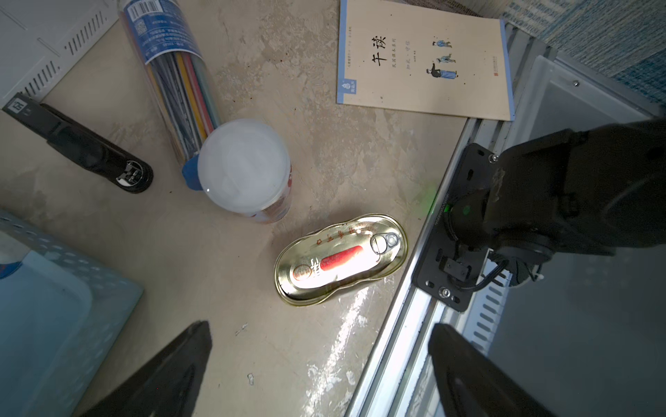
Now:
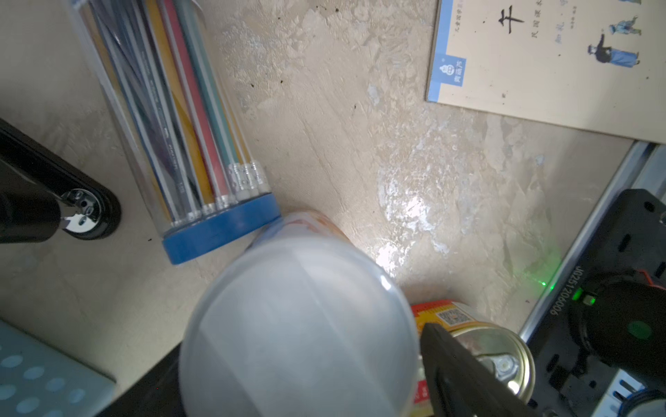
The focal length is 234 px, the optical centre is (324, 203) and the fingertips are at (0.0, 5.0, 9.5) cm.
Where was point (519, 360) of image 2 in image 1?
[399, 235]
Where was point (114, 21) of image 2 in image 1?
[162, 68]
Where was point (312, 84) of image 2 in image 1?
[269, 98]
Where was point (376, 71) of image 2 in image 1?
[306, 89]
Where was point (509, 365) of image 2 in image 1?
[394, 239]
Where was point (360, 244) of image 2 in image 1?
[304, 188]
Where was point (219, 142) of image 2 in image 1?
[212, 120]
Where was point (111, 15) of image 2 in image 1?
[160, 66]
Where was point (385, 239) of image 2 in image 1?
[320, 184]
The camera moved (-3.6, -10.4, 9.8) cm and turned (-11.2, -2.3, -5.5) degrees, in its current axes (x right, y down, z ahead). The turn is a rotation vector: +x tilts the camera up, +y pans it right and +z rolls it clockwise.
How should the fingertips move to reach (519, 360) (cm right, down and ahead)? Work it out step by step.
Match in image 1: (399, 235)
Lens distortion: small
Without the rotation = (399, 235) rotated by (11.2, 2.3, 5.5) degrees = (407, 197)
Parallax in y = 197 - 360 = -163 px
Pixels from centre = 197 - 203 = -6 px
Depth = (focal length * move down - pixels from centre * move ahead) / parallax = (234 * (-10.4) - (-6) * 9.8) / (-163) = (-2433.6 - (-58.8)) / (-163) = -2374.8 / (-163) = 14.6 cm
Right of the camera: about 12.3 cm
Down from the camera: about 9.3 cm
From the fingertips = (right, down, depth) - fingertips = (12.3, 9.3, 14.6) - (0.0, 5.0, 9.5) = (12.3, 4.3, 5.1) cm
Between the fingers? no
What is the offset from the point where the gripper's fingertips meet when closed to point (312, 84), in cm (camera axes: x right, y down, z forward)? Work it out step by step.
Match in image 1: (269, 98)
Lens distortion: small, but non-square pixels can throw off triangulation
Depth by eye: about 17.1 cm
Right of the camera: about -0.9 cm
Down from the camera: about -8.1 cm
From the fingertips = (right, down, depth) - fingertips = (-0.9, -8.1, 17.1) - (0.0, 5.0, 9.5) = (-0.9, -13.1, 7.6) cm
Between the fingers? no
